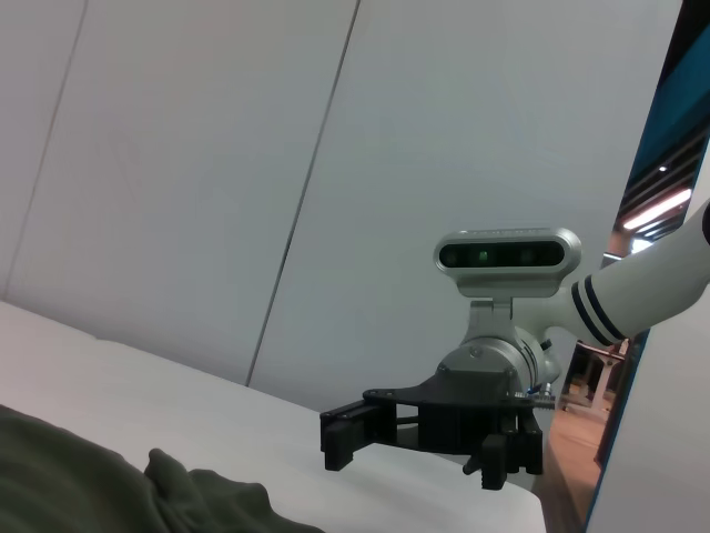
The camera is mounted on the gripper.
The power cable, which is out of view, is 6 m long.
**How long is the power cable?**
6 m

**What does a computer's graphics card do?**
It produces the images shown on the computer's display.

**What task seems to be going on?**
Handling or folding cloth

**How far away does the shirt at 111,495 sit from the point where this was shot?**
43.7 cm

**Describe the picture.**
A white robot arm with a black gripper and a camera mounted on it reaches over a white table with a dark green cloth on it, in front of pale wall panels.

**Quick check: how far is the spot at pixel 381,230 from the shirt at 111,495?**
50.9 cm

